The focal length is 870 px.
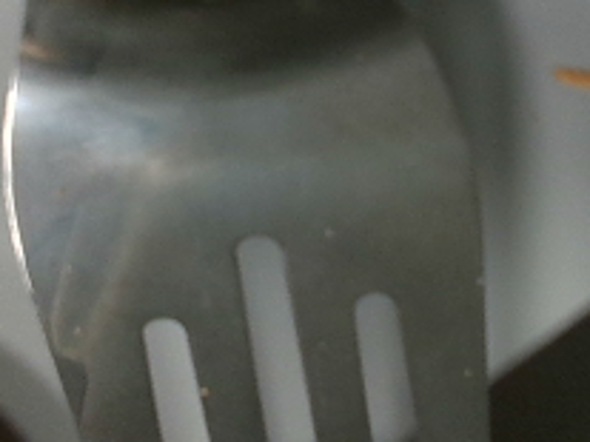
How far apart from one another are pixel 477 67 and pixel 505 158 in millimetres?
14

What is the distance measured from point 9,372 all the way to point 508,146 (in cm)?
7.6

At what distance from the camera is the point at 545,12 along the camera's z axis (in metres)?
0.100

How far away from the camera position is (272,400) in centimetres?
13.0

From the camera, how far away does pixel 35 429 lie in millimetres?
134

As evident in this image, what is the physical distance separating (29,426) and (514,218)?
0.251ft

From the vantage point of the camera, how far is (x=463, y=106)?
106mm

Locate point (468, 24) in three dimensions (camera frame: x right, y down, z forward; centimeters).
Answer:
(2.0, -2.3, 10.0)

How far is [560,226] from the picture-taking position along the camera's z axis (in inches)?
4.59

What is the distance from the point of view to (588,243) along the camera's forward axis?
0.118 m

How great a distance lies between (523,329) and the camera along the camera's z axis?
12.6 centimetres

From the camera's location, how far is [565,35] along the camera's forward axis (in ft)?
0.332

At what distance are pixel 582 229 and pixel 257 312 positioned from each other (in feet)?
0.150

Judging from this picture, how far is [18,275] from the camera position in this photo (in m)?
0.119

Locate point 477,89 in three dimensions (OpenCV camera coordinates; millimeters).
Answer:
(22, -16, 105)

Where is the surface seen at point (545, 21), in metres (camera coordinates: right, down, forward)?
(0.030, -0.024, 0.100)

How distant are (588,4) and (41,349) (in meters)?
0.086
